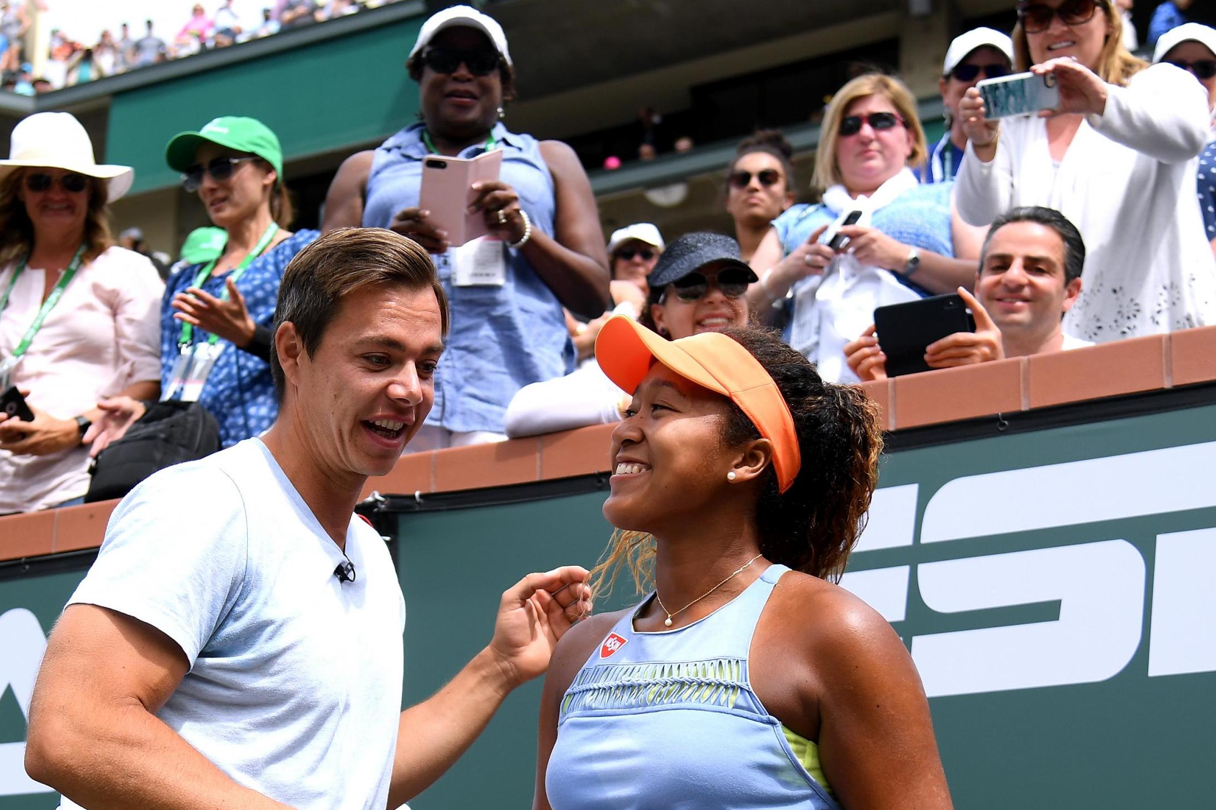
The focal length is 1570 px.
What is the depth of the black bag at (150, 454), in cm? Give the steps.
Endpoints: (84, 498), (218, 433)
Physical span ≈ 40.9 cm
Apparent span = sqrt((218 - 84)^2 + (498 - 433)^2) = 149 px
Depth = focal length * physical span / apparent span = 1570 * 40.9 / 149 = 431.0 cm
